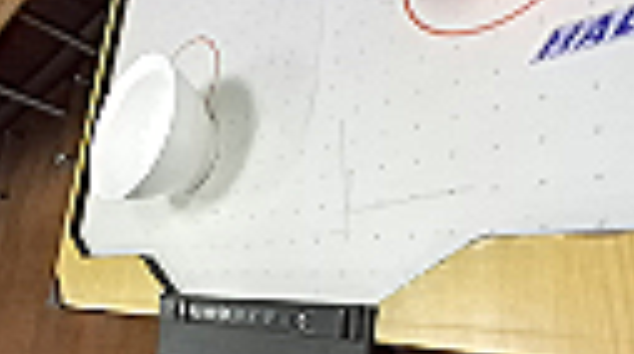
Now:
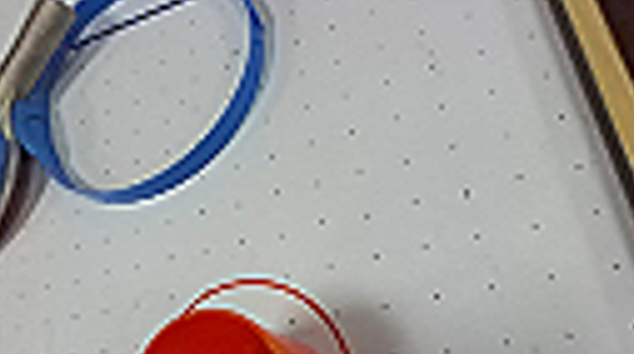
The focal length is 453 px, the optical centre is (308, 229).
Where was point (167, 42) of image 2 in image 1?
out of view
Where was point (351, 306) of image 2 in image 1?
out of view
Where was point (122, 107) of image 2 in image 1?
out of view
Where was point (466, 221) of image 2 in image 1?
out of view
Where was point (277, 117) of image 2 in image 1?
out of view
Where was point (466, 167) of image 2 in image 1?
out of view
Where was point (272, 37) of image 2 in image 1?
out of view
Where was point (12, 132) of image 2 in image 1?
out of view
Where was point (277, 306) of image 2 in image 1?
out of view
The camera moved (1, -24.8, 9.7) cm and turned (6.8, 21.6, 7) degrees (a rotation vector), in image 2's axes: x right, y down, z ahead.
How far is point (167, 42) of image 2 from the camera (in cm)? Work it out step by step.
Match in image 1: out of view, so can't triangulate
Depth by eye ≈ 34.2 cm
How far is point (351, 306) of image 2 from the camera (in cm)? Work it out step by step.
Match in image 1: out of view, so can't triangulate
Depth by eye ≈ 23.8 cm
